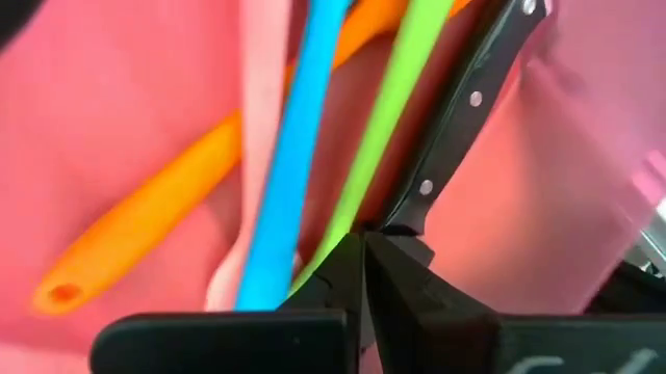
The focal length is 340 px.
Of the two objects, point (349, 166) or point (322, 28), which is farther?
point (349, 166)

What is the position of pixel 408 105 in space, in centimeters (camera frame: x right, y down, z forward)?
(3.0, -3.5, 13.7)

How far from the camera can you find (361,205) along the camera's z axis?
145 millimetres

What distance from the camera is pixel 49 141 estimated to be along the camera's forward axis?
10.0 centimetres

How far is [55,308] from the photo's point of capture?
11.0cm

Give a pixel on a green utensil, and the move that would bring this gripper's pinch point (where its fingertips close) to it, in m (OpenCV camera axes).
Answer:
(385, 136), offset (0.008, -0.038, 0.011)

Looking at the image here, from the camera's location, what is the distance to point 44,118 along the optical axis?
98 mm

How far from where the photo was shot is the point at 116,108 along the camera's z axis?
0.103 metres

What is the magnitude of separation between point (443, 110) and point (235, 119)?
0.078 m

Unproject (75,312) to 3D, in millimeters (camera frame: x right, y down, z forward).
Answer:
(-93, 44, 119)

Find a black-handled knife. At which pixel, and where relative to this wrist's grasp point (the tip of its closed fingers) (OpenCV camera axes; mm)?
(468,104), offset (42, -53, 22)

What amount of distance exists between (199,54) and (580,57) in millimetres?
157

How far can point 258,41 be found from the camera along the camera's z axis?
103mm

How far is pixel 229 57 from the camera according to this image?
4.29 inches

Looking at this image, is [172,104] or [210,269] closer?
[172,104]

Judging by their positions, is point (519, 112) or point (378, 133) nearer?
point (378, 133)

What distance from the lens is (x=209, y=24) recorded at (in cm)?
10.4

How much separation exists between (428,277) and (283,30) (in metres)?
0.084

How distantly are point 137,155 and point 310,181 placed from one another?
61mm
